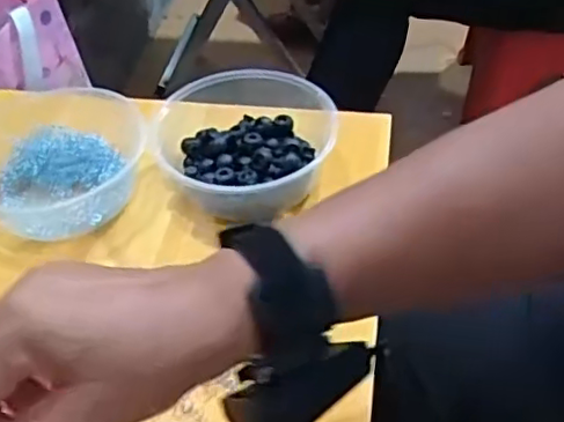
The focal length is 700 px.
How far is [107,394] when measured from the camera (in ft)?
0.944

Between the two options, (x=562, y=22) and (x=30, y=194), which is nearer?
(x=30, y=194)

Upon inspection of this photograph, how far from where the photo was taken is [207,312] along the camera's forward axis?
291 millimetres

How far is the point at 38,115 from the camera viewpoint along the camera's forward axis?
58.7 cm

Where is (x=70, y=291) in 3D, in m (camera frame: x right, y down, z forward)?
(-0.086, 0.033, 0.289)

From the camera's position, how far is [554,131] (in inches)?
12.61

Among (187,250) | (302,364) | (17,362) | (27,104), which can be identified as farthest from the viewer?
(27,104)

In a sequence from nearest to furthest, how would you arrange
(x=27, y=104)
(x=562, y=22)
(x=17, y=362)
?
1. (x=17, y=362)
2. (x=27, y=104)
3. (x=562, y=22)

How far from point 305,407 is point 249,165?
0.263 meters

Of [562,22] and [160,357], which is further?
[562,22]

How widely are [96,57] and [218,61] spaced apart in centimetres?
35.9

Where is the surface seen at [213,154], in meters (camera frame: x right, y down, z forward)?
(-0.056, -0.047, 0.571)

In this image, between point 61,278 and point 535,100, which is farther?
point 535,100

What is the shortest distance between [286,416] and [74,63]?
0.682 m

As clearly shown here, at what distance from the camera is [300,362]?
324 millimetres

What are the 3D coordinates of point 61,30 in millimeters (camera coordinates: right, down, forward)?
(-276, -226, 864)

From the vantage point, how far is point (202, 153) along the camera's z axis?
1.882 ft

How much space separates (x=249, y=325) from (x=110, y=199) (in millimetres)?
285

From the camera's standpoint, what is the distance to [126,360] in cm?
28.3

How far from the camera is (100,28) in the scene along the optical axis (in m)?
1.370

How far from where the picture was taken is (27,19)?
2.643 feet

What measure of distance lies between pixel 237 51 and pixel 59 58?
0.858 m

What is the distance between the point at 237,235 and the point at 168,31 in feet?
4.889
